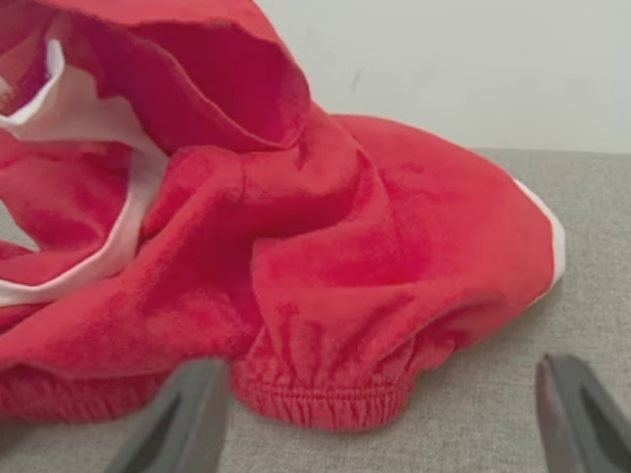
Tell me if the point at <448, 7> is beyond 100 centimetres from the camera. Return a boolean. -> false
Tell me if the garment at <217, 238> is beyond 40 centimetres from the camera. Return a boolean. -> false
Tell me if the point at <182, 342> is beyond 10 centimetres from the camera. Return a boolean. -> true
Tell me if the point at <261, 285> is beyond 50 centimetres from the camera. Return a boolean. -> false
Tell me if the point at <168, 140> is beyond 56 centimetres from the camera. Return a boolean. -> false
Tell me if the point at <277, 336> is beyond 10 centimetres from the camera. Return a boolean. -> true
